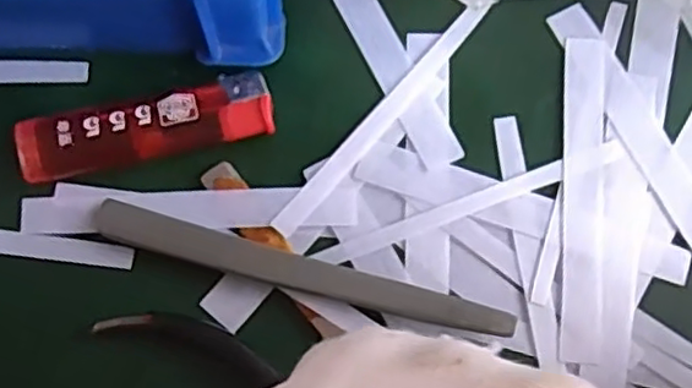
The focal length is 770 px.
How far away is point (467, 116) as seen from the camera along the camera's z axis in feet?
0.856

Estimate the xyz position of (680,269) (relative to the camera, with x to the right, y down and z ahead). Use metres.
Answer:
(0.105, 0.025, 0.246)

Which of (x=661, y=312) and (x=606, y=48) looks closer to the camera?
(x=661, y=312)

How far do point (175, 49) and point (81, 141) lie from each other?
0.046 meters

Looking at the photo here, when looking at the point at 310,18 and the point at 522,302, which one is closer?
the point at 522,302

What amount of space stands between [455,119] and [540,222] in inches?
1.74

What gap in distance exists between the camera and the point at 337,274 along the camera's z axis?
0.792 feet

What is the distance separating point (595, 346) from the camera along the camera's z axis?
236 millimetres

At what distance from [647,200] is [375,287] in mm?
93

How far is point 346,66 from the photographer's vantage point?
0.265 meters

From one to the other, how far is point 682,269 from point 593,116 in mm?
57

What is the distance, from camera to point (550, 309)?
24.0cm

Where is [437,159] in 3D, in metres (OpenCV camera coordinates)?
(0.030, -0.011, 0.254)

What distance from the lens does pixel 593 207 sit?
0.250 m

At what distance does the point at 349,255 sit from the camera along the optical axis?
245 mm

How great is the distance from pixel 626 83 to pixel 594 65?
0.012 m

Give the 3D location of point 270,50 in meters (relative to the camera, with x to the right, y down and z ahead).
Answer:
(-0.026, -0.047, 0.261)

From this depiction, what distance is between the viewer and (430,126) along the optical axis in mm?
259

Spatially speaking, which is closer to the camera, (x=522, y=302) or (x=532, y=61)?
(x=522, y=302)

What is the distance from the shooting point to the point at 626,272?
24.5 cm
